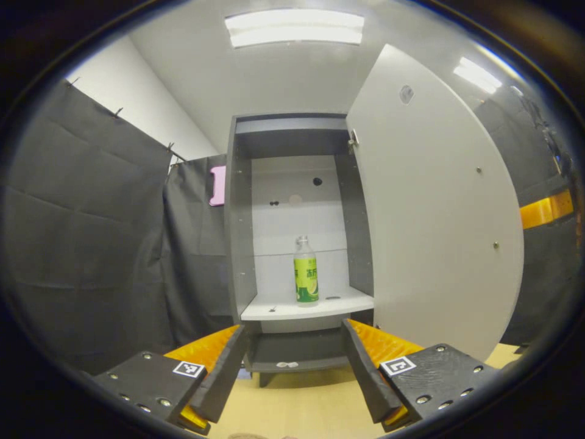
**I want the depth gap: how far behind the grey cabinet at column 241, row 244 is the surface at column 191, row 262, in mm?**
476

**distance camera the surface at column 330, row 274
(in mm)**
728

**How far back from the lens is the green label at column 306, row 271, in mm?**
508

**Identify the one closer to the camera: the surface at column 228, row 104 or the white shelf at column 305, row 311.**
white shelf at column 305, row 311

